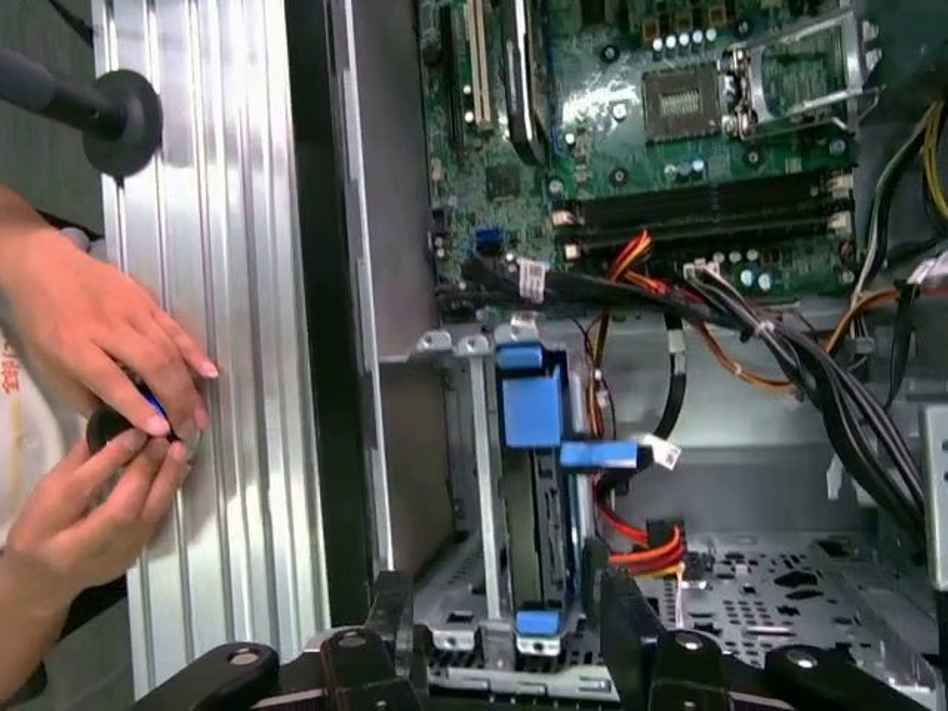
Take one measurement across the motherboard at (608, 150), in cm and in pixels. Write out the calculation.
Actual size ≈ 24.5 cm
Opposite edges: (428, 159), (853, 138)
Apparent size = sqrt((853 - 428)^2 + (159 - 138)^2) = 426 px
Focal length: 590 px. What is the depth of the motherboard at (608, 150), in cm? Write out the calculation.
Depth = focal length * actual size / apparent size = 590 * 24.5 / 426 = 33.9 cm
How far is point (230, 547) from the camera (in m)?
0.454
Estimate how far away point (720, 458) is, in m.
0.359
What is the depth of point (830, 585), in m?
0.295
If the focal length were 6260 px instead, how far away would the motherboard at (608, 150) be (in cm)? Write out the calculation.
Depth = focal length * actual size / apparent size = 6260 * 24.5 / 426 = 360.0 cm
